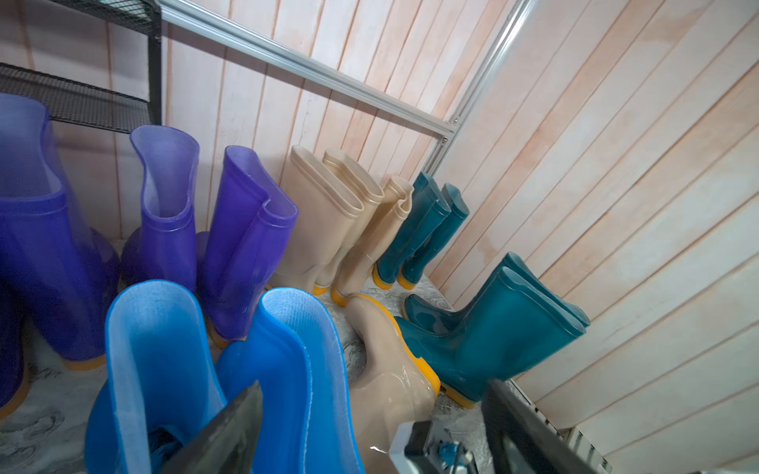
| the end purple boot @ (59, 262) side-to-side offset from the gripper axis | 262mm to the left. |
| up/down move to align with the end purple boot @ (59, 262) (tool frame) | 26mm down. |
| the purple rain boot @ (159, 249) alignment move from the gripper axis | 200mm to the left, then 30mm down. |
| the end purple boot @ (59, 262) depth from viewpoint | 222mm. |
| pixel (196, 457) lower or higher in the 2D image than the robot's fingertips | Lower. |
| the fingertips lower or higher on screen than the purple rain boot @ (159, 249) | Lower. |
